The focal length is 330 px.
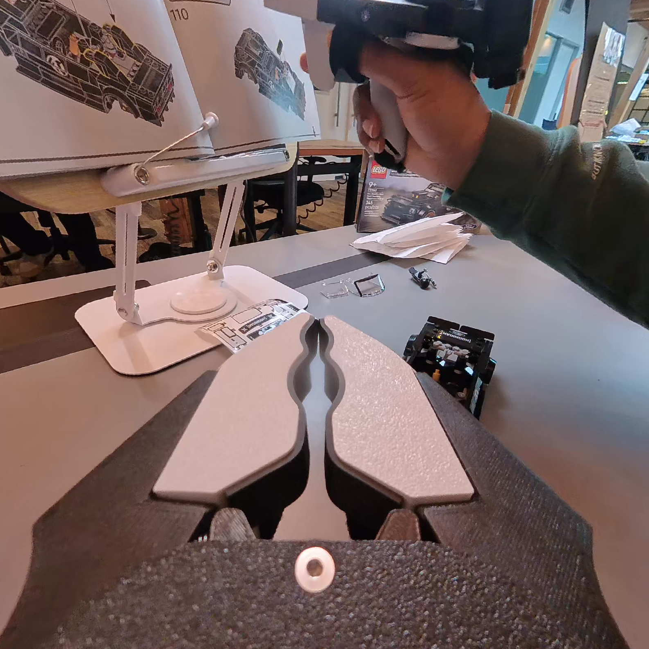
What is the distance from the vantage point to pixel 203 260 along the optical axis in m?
0.53

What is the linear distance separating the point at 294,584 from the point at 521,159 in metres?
0.30

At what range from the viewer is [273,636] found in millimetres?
40

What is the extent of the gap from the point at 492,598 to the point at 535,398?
297mm

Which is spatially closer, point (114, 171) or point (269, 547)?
point (269, 547)

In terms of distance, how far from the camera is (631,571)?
6.85 inches

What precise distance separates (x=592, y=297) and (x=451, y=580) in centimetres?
57.3

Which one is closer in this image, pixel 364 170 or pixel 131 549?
pixel 131 549

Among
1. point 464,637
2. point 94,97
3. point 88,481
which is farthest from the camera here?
point 94,97

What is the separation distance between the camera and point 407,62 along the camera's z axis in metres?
0.24

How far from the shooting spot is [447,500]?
6.1cm

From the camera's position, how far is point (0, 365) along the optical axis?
0.29 meters

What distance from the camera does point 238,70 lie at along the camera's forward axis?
0.29 meters

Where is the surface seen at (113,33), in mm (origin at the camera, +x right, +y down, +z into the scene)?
(-124, -168, 202)

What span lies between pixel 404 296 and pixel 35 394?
40.2 cm

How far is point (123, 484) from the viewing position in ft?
0.20

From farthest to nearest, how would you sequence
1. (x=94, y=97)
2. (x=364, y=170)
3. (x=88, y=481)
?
(x=364, y=170), (x=94, y=97), (x=88, y=481)

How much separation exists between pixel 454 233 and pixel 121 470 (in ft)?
2.06

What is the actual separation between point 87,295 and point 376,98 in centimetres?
38.7

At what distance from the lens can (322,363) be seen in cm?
31.5

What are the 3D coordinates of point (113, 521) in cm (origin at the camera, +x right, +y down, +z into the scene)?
(-3.7, 3.5, 5.6)

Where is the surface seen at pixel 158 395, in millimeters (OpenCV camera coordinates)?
(-137, 60, 267)

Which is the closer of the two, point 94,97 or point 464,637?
point 464,637
